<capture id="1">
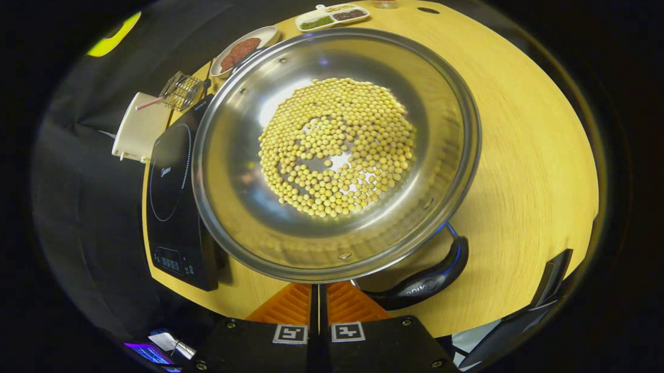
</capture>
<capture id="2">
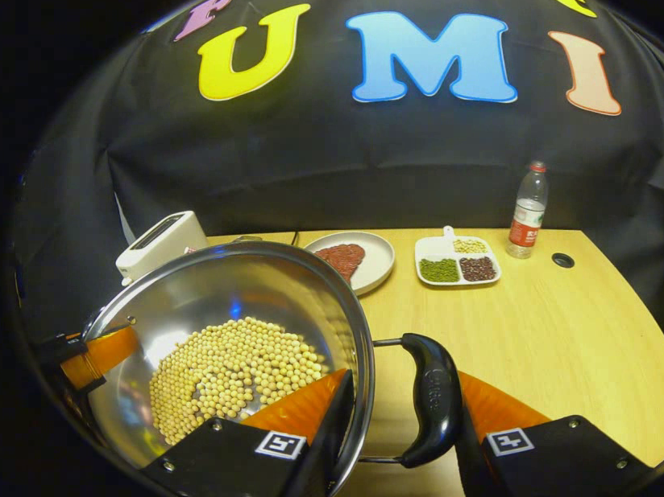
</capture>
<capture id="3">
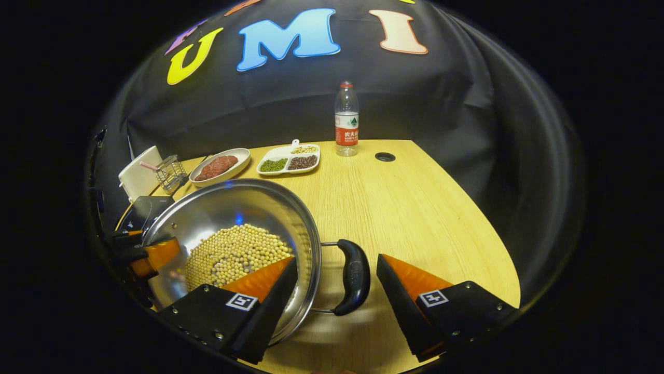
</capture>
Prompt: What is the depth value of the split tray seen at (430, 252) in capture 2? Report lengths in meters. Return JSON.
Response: {"value_m": 0.486}

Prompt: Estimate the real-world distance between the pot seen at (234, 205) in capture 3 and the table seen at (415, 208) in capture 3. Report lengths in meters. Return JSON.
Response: {"value_m": 0.296}

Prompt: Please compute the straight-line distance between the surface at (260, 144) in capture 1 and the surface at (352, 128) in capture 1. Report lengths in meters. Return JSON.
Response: {"value_m": 0.113}

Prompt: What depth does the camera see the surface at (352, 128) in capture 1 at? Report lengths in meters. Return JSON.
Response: {"value_m": 0.183}

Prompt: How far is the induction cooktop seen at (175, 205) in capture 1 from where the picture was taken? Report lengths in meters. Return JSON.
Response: {"value_m": 0.228}

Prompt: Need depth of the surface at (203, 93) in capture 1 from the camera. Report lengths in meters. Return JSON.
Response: {"value_m": 0.341}

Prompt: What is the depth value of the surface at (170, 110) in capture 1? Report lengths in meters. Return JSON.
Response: {"value_m": 0.397}

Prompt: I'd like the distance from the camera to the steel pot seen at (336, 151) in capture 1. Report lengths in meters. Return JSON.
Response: {"value_m": 0.187}

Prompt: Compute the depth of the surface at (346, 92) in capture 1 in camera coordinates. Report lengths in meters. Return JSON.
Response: {"value_m": 0.192}

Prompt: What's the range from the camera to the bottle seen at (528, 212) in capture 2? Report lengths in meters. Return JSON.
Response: {"value_m": 0.372}

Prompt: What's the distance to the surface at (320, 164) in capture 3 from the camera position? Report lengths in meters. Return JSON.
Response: {"value_m": 0.402}

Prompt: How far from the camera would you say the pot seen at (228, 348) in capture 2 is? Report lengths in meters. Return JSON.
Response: {"value_m": 0.202}

